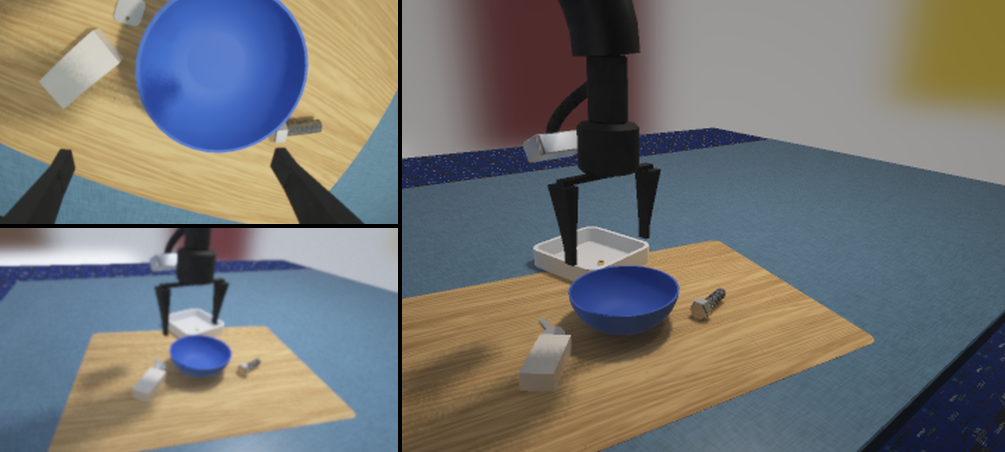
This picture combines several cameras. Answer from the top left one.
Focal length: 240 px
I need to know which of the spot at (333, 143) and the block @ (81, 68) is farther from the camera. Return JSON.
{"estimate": "spot at (333, 143)"}
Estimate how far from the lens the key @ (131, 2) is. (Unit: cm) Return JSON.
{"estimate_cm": 18.8}
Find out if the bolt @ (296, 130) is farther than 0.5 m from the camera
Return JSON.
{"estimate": false}
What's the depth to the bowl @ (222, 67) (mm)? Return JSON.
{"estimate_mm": 225}
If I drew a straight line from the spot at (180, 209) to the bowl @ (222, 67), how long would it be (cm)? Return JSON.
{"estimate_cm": 19.7}
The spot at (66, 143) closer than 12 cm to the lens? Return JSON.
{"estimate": false}
